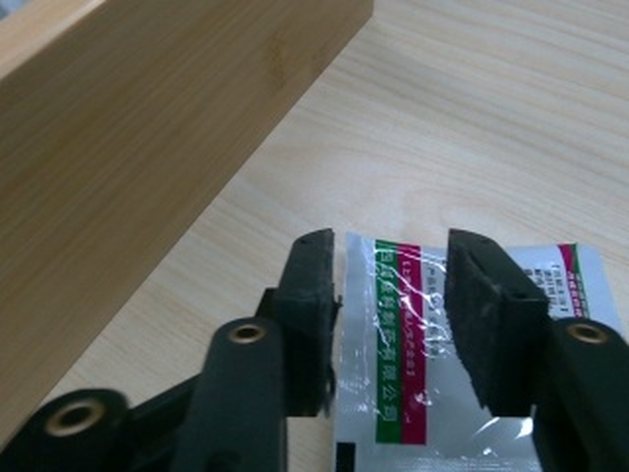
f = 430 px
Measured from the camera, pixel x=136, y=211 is 5 inches away.
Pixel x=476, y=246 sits 3 inches from the camera.
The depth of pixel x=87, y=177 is 4 inches.
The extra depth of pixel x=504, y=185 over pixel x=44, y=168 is 2 inches.
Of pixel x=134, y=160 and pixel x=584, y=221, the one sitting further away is pixel x=584, y=221.
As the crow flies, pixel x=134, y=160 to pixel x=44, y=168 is 1 inch.
